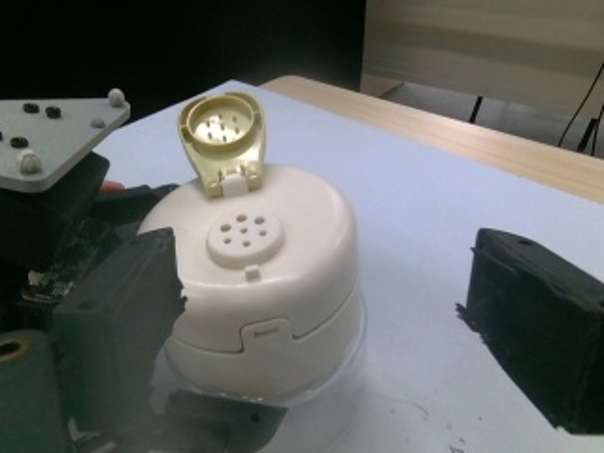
**Question:** Of the spot at [440, 319] and the spot at [476, 82], which lies nearer to the camera?
**Answer:** The spot at [440, 319] is closer.

**Question:** Is the spot at [206, 418] farther from the camera than the spot at [427, 95], or is it the other way around?
**Answer:** the spot at [427, 95]

**Question:** how far is it the spot at [476, 82] to the spot at [427, 95]
**Answer:** Roughly 59.4cm.

**Question:** Which is the more distant of the spot at [476, 151] and the spot at [408, 293]?
**Answer:** I think the spot at [476, 151].

**Question:** For this image, is the spot at [406, 121] less than 90cm away from the camera? Return a boolean.
**Answer:** true

**Question:** Kindly provide the distance between the spot at [440, 319] and the spot at [406, 121].
**Answer:** I get 29.6cm.

